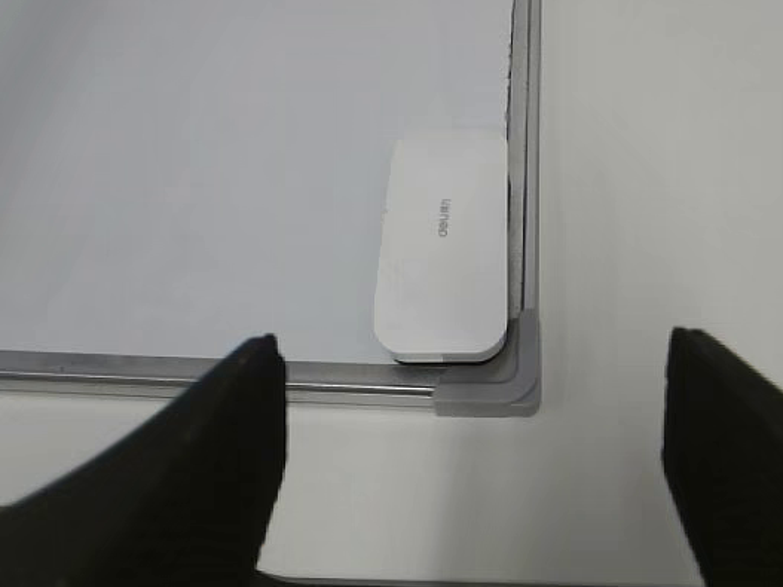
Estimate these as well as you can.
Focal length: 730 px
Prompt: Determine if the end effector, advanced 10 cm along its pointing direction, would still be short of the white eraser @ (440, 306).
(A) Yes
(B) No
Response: A

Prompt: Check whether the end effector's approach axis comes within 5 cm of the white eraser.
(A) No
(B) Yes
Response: A

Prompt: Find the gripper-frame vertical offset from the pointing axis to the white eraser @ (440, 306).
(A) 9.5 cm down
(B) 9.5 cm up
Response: A

